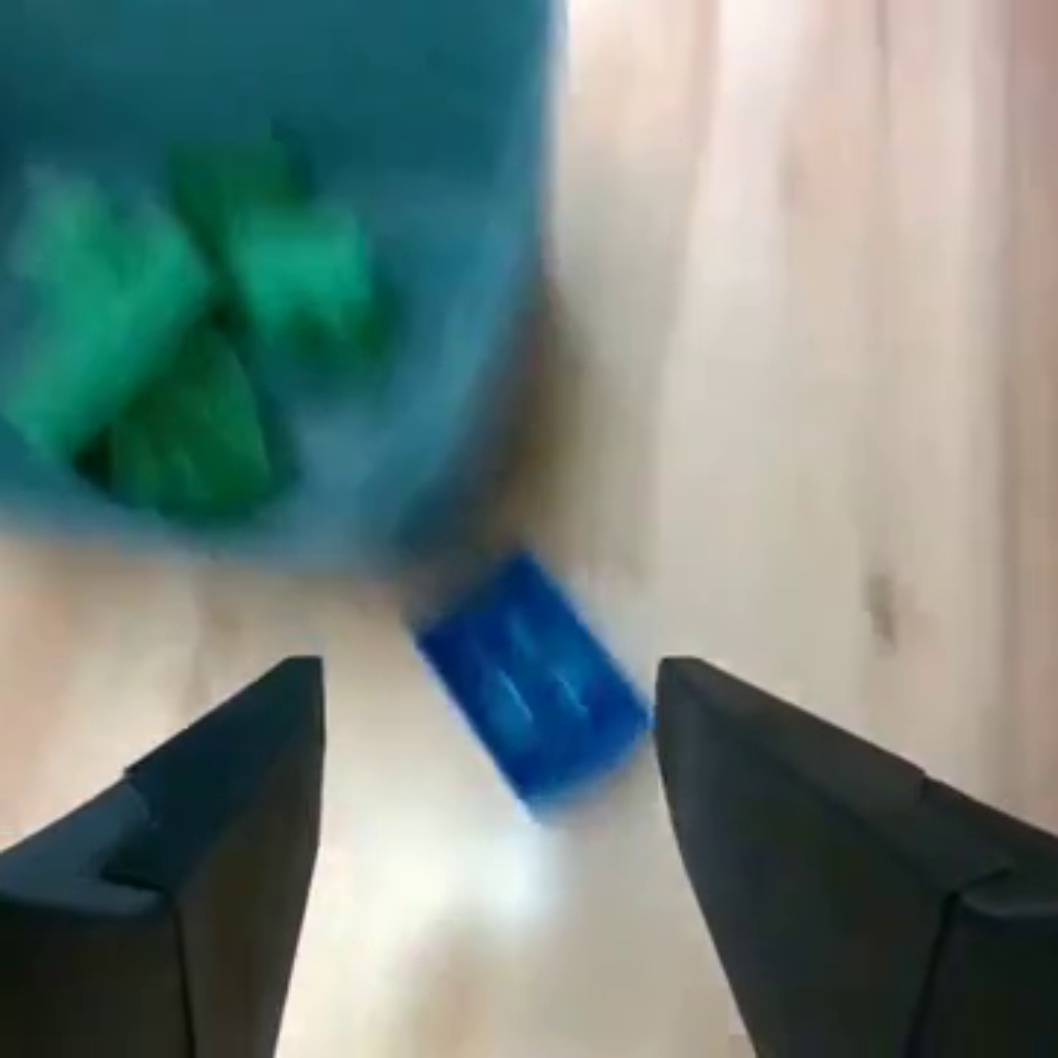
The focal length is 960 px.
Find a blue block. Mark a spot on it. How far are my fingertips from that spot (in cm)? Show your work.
Where the fingertips would meet: at (496, 702), depth ≈ 11.0 cm
Blue block: at (533, 683), depth ≈ 20.6 cm
Forward = object depth - fingertip depth = 20.6 - 11.0 = 9.6 cm
Right of the fingertips ≈ 1.7 cm
Down from the fingertips ≈ 1.3 cm
Total distance = √(forward² + right² + down²) = √(9.6² + 1.7² + 1.3²) = 9.8 cm
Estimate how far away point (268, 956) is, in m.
0.082
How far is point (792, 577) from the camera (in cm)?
22.3
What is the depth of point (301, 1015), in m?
0.214
